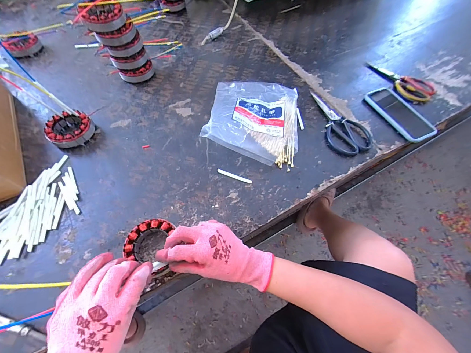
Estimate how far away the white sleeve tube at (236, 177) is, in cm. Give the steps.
Edges: (216, 170), (251, 183)
Physical size ≈ 7.6 cm
Size in pixels = √((251 - 216)² + (183 - 170)²) = 37 px
Focal length ≈ 210 px
Depth = focal length · physical size / size in pixels = 210 · 7.6 / 37 = 43.1 cm
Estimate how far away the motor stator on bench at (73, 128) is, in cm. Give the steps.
Edges: (43, 130), (95, 130)
Physical size ≈ 11.1 cm
Size in pixels = 95 - 43 = 52 px
Depth = focal length · physical size / size in pixels = 210 · 11.1 / 52 = 44.8 cm
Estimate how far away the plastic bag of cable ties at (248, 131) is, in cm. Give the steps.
Edges: (199, 134), (297, 133)
Physical size ≈ 22.2 cm
Size in pixels = √((297 - 199)² + (134 - 133)²) = 98 px
Depth = focal length · physical size / size in pixels = 210 · 22.2 / 98 = 47.6 cm
